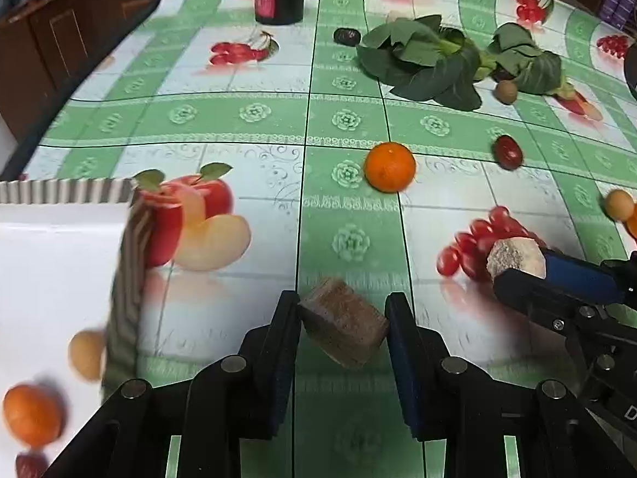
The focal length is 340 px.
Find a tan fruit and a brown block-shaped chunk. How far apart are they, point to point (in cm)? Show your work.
Tan fruit: pixel (619, 205), depth ≈ 20.2 cm
Brown block-shaped chunk: pixel (344, 329), depth ≈ 10.6 cm
Difference in the image plane ≈ 22.8 cm
Depth difference = 20.2 - 10.6 = 9.6 cm
Total distance = √(difference in the image plane² + depth difference²) = √(22.8² + 9.6²) = 24.7 cm
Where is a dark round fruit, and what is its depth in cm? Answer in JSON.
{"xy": [346, 36], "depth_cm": 29.8}
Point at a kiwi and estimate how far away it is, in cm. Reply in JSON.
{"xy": [505, 91], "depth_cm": 27.2}
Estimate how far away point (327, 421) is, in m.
0.130
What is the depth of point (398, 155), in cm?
18.9
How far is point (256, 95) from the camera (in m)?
0.247
